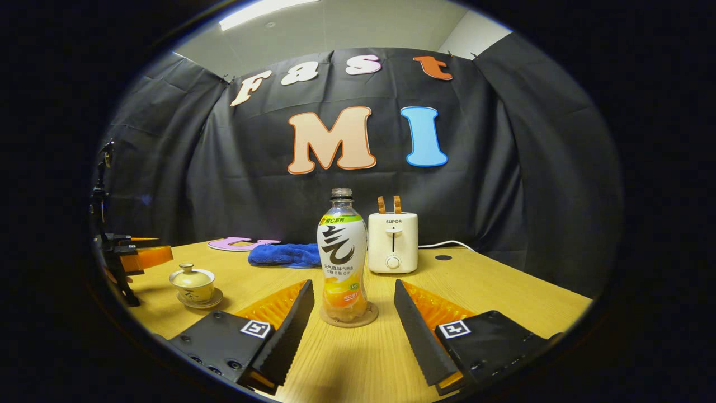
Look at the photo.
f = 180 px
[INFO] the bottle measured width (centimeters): 6
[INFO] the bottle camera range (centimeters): 20
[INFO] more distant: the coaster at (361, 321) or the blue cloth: blue cloth
